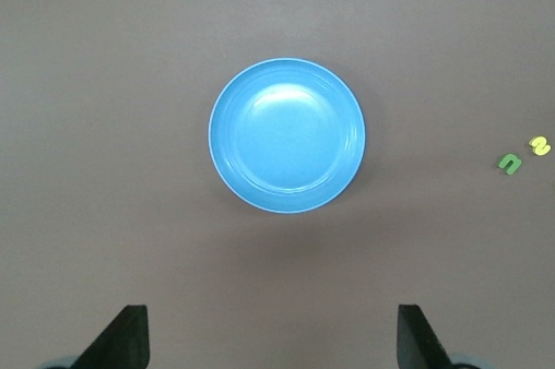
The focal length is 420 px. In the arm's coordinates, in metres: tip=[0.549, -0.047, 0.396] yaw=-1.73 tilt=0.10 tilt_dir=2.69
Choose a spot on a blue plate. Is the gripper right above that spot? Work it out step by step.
Blue plate: at (287, 134)
Where the gripper would land: (301, 147)
Error right in the image ≈ -0.017 m
Error up in the image ≈ 0.017 m
Image right, in the arm's axes = (cos(yaw), sin(yaw)) = (cos(-1.73), sin(-1.73)) = (-0.159, -0.987)
Image up, in the arm's axes = (-sin(yaw), cos(yaw)) = (0.987, -0.159)
Move = error right * image right + error up * image up = -0.017 * (-0.159, -0.987) + 0.017 * (0.987, -0.159) = (0.019, 0.014) m
Target = tip + move = (0.549, -0.047) + (0.019, 0.014) = (0.568, -0.033) m
Length of the move = sqrt(0.019^2 + 0.014^2) = 0.024 m
Lined up (within 0.02 m)? 0.024 >= 0.02, so no
